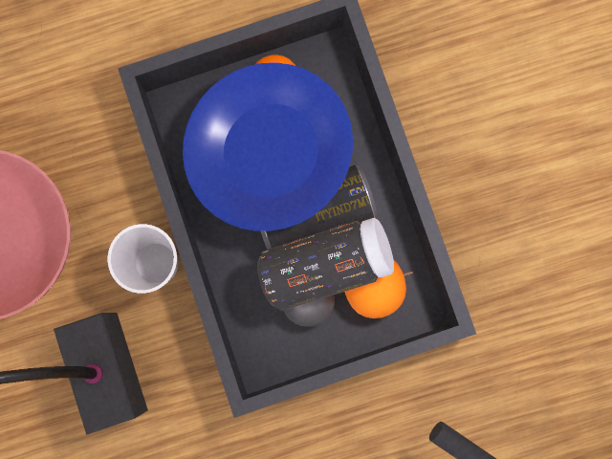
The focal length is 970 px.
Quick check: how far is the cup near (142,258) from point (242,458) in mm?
242 mm
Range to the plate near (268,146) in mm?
1014 mm
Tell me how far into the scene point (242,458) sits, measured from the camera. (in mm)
1051 mm
